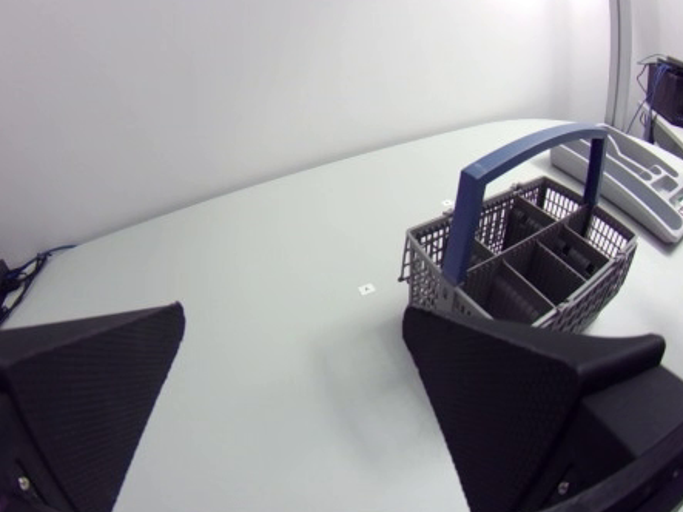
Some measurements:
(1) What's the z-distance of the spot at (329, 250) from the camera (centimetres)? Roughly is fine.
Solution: About 50 cm from the camera.
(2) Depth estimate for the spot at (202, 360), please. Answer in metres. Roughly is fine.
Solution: The spot at (202, 360) sits about 0.37 m away.
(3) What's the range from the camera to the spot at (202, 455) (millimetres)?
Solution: 274 mm.
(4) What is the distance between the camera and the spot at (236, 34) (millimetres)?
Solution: Maybe 522 mm.
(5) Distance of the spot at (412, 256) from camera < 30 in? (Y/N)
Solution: Y
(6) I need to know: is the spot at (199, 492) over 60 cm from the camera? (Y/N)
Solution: N
